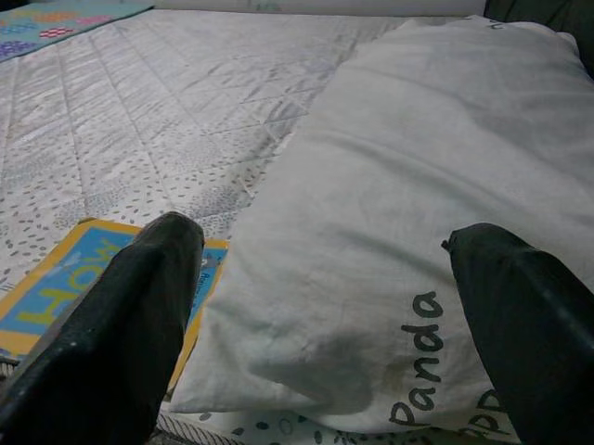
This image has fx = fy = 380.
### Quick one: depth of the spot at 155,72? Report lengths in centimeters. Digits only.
87.6

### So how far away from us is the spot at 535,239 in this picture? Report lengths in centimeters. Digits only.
20.0

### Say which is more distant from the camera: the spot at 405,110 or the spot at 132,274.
spot at 405,110

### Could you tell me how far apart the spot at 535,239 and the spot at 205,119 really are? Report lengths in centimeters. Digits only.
59.1

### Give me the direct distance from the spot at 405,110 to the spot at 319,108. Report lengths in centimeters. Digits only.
11.4

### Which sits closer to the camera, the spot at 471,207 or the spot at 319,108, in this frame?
spot at 471,207

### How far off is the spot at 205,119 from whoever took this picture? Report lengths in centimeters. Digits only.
67.5

